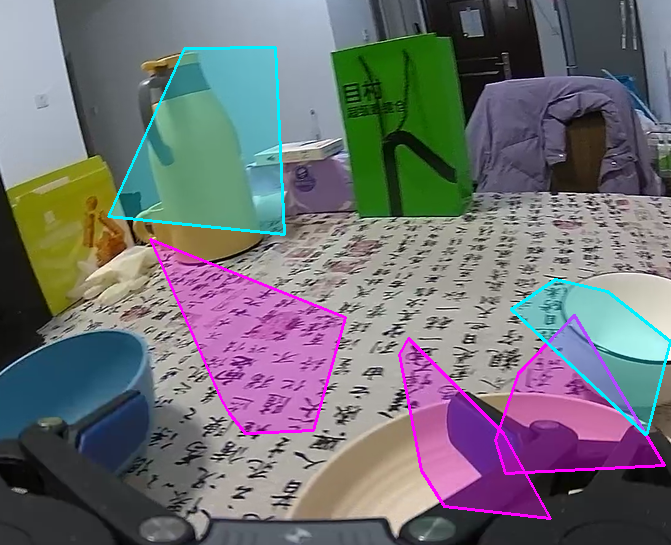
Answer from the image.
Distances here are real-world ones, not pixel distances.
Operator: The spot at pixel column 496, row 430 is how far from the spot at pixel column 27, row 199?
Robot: 669 mm
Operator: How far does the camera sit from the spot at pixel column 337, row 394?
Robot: 334 mm
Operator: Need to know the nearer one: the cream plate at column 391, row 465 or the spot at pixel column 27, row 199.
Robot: the cream plate at column 391, row 465
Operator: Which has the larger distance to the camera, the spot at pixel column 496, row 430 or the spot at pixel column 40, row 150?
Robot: the spot at pixel column 40, row 150
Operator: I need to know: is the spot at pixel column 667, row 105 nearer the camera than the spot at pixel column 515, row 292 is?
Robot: no
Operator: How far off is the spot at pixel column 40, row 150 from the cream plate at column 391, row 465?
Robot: 2905 mm
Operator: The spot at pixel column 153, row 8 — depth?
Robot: 3120 mm
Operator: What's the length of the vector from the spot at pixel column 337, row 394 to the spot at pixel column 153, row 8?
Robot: 3895 mm
